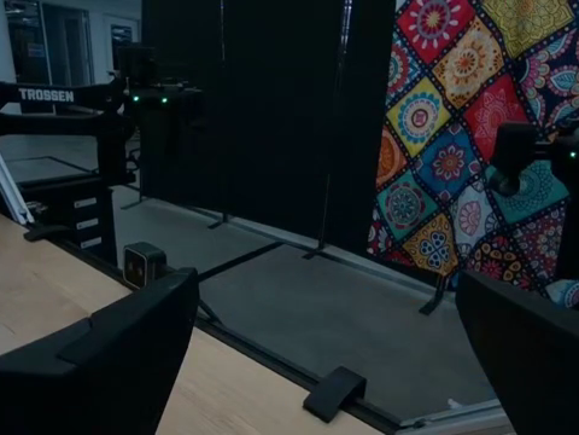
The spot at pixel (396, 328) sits 1996 mm from the camera.
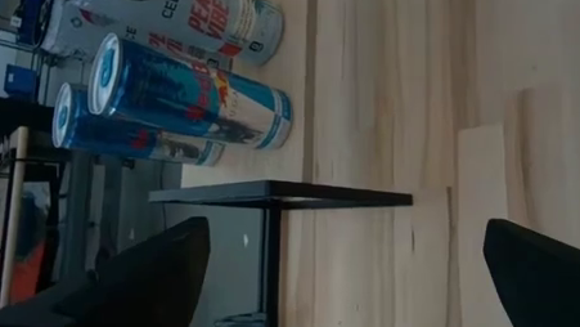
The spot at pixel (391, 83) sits 439 mm from the camera.
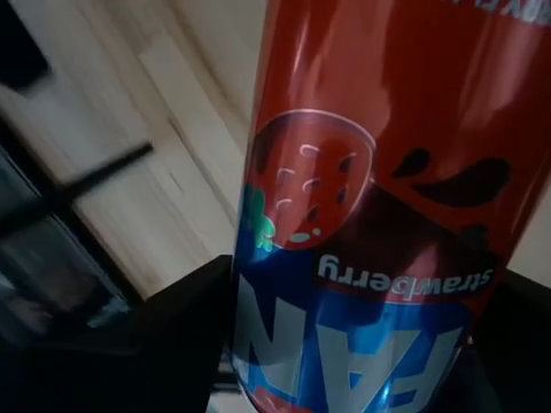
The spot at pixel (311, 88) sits 62 mm from the camera.
